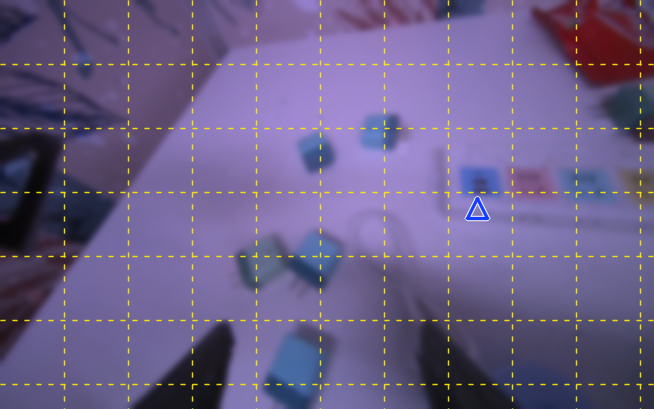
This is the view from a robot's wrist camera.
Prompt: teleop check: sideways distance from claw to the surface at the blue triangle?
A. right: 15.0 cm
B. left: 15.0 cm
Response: A

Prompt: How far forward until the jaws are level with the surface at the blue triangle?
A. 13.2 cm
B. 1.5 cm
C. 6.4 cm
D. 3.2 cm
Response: A

